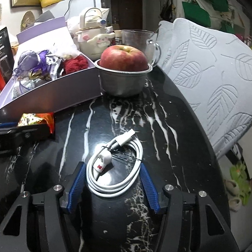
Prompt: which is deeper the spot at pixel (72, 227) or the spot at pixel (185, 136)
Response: I think the spot at pixel (185, 136).

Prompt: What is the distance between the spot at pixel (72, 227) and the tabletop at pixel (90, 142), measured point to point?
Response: I'd say 4.2 inches.

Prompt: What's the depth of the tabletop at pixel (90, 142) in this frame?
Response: Its depth is about 5.7 inches.

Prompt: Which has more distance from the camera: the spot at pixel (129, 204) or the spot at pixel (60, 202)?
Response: The spot at pixel (129, 204) sits farther back.

